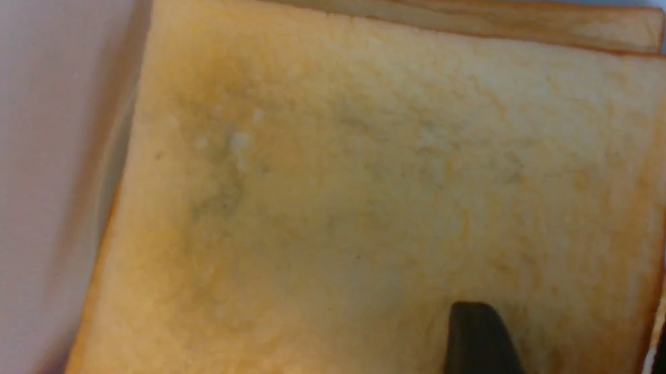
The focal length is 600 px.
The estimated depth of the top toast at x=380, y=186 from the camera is 5 inches.
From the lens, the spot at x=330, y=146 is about 5 inches away.
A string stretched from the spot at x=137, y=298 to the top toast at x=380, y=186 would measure 2 inches.
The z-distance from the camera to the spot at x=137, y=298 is 5 inches.
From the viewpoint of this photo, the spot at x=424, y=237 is 5 inches away.
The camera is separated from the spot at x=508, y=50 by 5 inches.
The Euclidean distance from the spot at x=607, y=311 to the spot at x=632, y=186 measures 1 inch.
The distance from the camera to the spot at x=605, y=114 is 5 inches.
